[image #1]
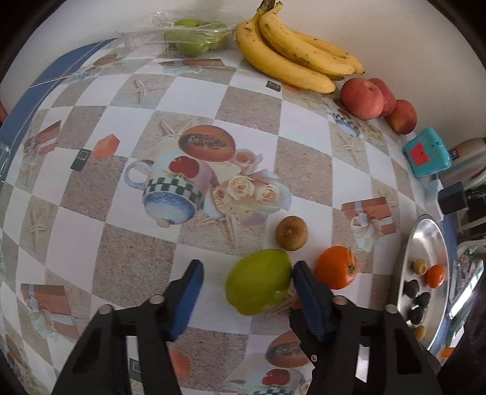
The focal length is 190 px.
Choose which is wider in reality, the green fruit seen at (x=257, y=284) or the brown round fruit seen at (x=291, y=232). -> the green fruit
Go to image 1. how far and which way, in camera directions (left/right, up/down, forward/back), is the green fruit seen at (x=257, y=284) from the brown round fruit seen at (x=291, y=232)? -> 2.6 cm left / 2.8 cm down / 2.7 cm back
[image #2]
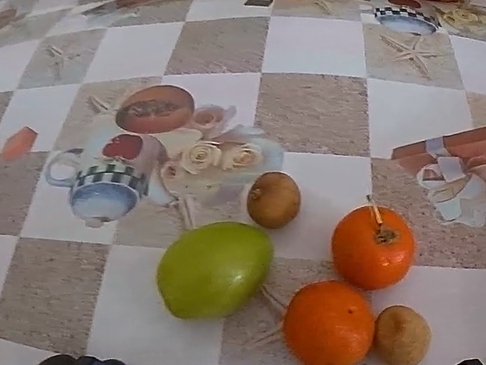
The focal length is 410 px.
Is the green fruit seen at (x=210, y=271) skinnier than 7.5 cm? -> yes
